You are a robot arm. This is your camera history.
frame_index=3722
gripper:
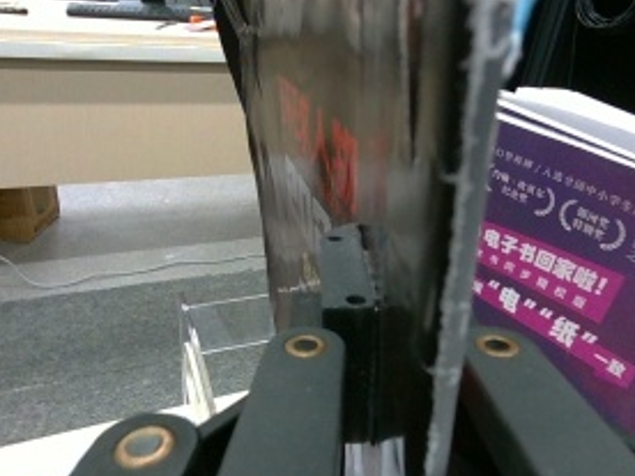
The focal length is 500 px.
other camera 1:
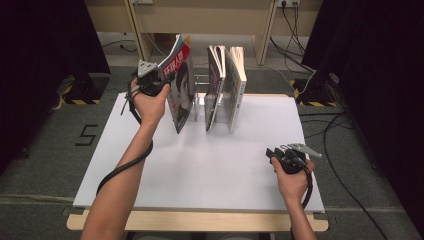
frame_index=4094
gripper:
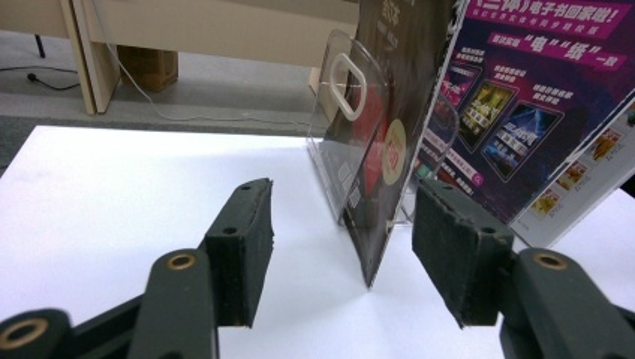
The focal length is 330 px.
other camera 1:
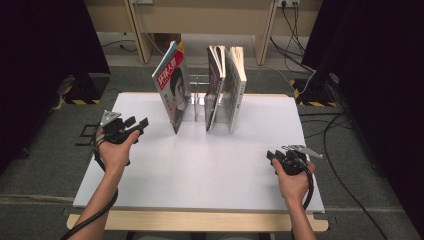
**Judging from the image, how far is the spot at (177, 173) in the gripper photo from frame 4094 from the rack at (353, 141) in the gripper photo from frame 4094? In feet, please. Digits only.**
0.6

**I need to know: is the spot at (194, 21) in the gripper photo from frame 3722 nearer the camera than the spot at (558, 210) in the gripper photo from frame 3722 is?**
no

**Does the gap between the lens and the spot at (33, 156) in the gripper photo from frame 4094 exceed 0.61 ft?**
yes

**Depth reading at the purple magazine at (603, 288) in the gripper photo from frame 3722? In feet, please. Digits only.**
0.7

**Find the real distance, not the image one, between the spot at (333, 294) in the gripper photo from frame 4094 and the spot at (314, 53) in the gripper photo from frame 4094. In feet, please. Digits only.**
4.8

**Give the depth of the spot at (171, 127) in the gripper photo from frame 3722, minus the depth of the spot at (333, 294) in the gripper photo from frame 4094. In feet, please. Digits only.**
3.8

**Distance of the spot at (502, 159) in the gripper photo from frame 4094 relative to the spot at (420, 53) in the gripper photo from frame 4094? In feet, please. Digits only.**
0.6

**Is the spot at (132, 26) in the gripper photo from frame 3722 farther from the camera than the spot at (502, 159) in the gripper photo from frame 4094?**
yes

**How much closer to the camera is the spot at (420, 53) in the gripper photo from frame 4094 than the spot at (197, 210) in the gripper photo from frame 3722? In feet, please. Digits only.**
6.1

